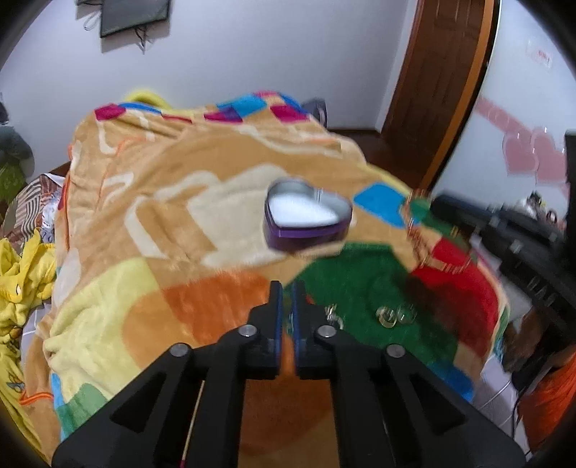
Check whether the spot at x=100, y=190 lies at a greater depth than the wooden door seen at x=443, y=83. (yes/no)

No

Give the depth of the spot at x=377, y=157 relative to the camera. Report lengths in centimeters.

170.4 centimeters

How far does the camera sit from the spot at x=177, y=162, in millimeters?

287 millimeters

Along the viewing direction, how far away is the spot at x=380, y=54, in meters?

1.309 meters

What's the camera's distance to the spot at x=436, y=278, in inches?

8.4 inches

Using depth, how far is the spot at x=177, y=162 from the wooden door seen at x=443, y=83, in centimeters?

195.4 centimeters

